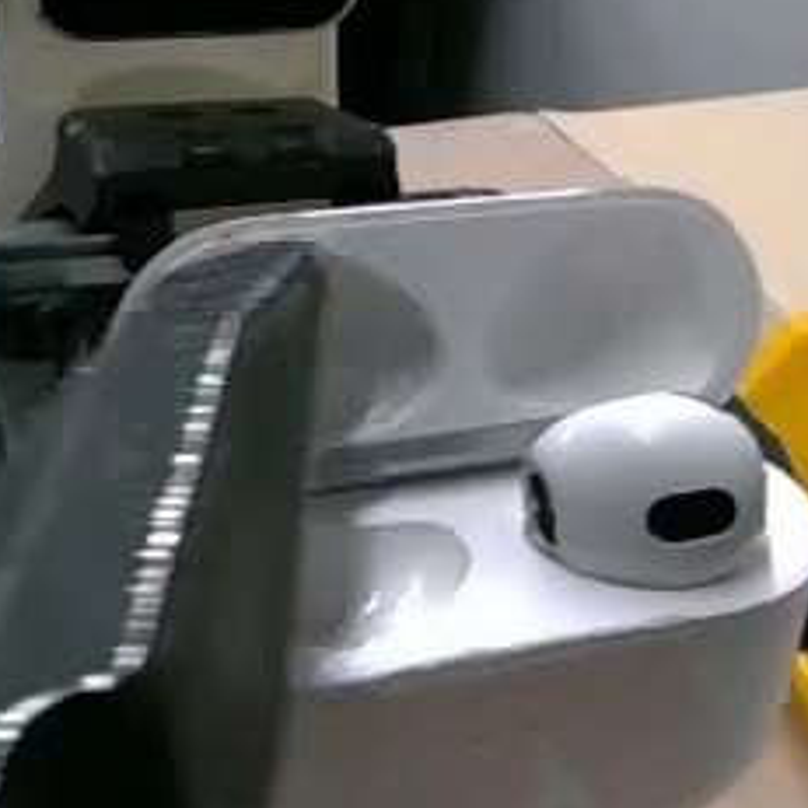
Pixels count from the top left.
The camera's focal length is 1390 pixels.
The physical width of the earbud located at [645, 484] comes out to 1.8cm.
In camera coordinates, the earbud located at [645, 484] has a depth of 10.5cm.
